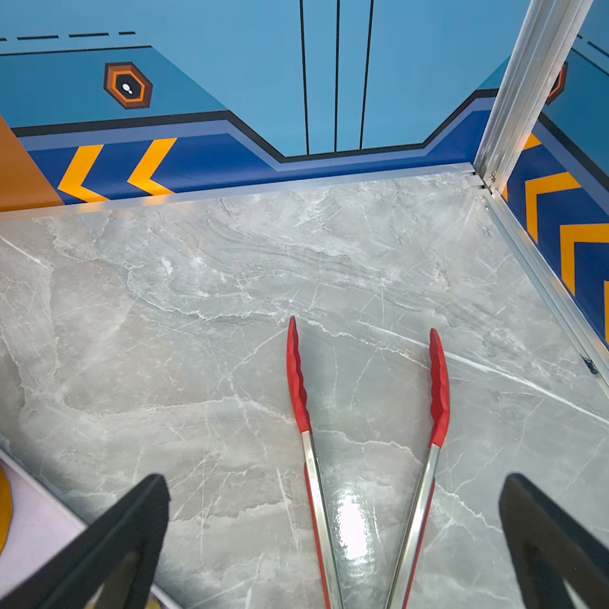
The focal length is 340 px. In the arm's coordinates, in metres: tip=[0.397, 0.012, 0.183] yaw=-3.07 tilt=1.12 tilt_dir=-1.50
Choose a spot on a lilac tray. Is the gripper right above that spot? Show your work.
Lilac tray: at (45, 525)
Where the gripper would land: (334, 544)
Offset right in the picture ≈ -0.195 m
Offset up in the picture ≈ 0.007 m
Picture right, in the arm's axes = (cos(yaw), sin(yaw)) = (cos(-3.07), sin(-3.07)) = (-0.997, -0.072)
Picture up, in the arm's axes = (-sin(yaw), cos(yaw)) = (0.072, -0.997)
Move = offset right · picture right + offset up · picture up = -0.195 · (-0.997, -0.072) + 0.007 · (0.072, -0.997) = (0.195, 0.007) m
New position = tip + move = (0.397, 0.012) + (0.195, 0.007) = (0.592, 0.019) m
Length of the move = √(0.195² + 0.007²) = 0.195 m
Lined up (within 0.02 m)? 0.195 ≥ 0.02, so no
